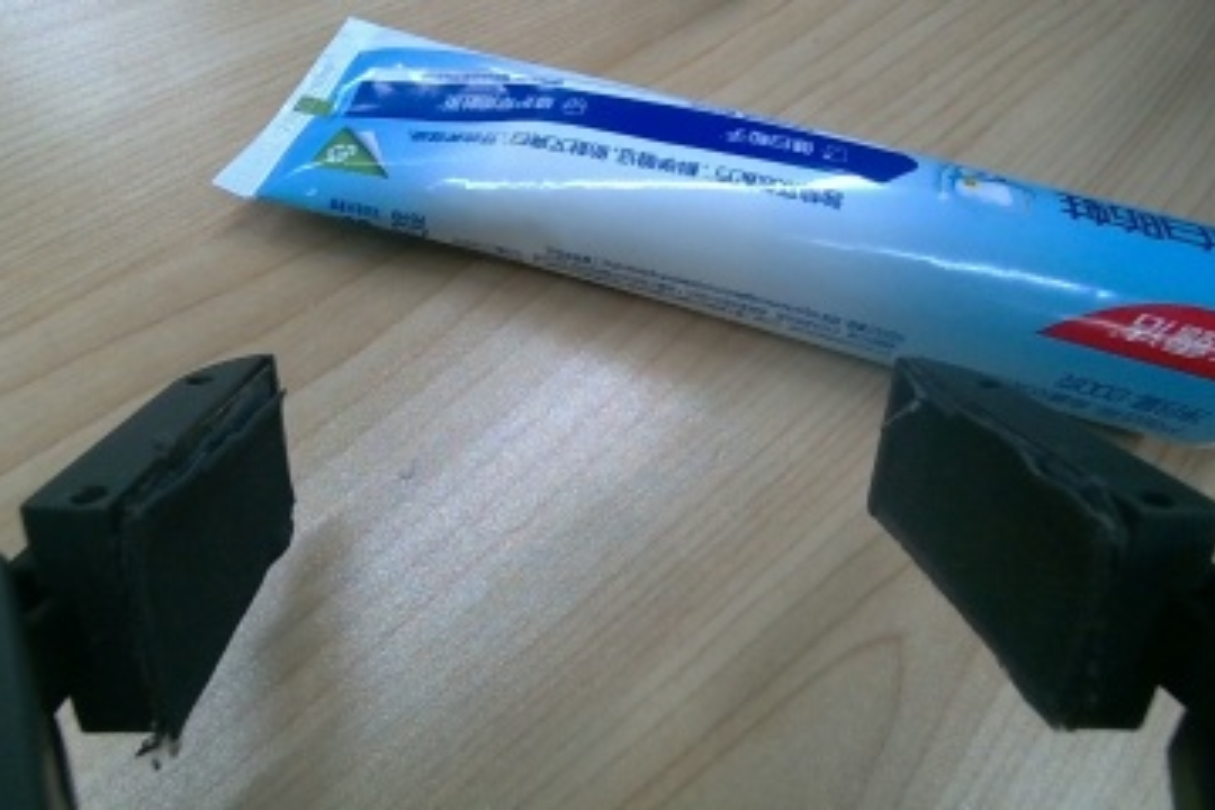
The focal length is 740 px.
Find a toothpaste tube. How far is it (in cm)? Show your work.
Location: (855, 244)
Edges: (731, 317), (778, 124)
Size in pixels = sqrt((778 - 731)^2 + (317 - 124)^2) = 199 px
Real size ≈ 3.6 cm
Depth = focal length * real size / size in pixels = 740 * 3.6 / 199 = 13.4 cm
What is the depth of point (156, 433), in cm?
7.5
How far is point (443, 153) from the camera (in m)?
0.136
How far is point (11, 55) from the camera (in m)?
0.164
